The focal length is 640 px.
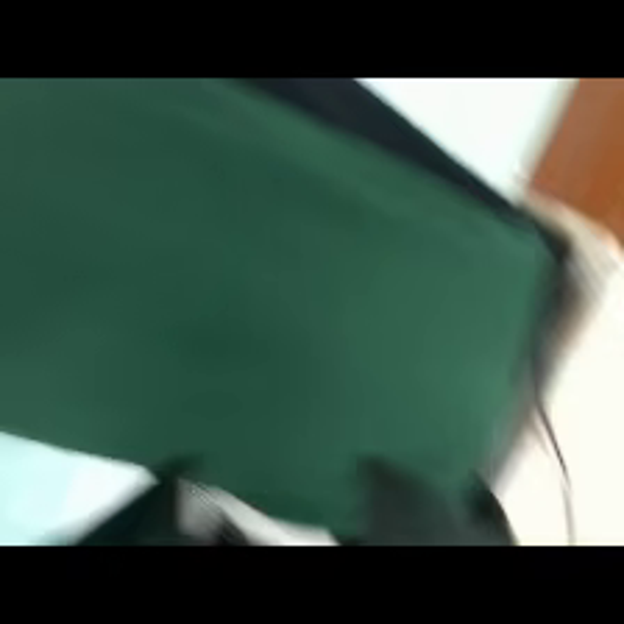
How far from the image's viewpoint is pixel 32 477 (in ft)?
1.297

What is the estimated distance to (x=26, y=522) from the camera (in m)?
0.404

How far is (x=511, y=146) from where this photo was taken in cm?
37.9

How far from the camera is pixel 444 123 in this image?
367 mm
